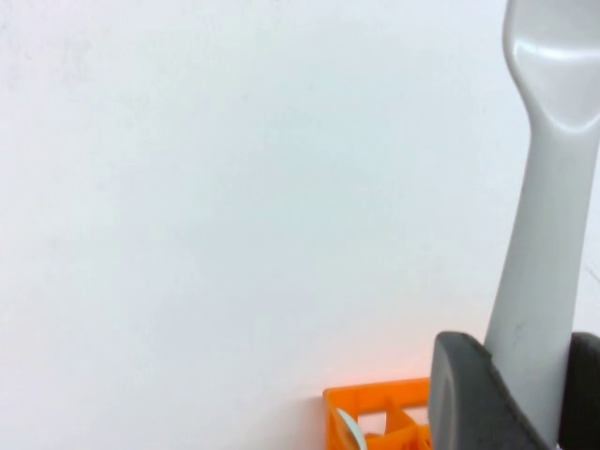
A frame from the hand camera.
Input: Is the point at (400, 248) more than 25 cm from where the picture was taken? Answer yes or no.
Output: Yes
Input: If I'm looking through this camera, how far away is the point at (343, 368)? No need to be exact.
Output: 58 cm
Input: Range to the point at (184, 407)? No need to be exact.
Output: 56 cm
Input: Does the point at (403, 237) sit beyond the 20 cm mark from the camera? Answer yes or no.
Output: Yes
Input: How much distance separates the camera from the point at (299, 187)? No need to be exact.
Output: 52 cm
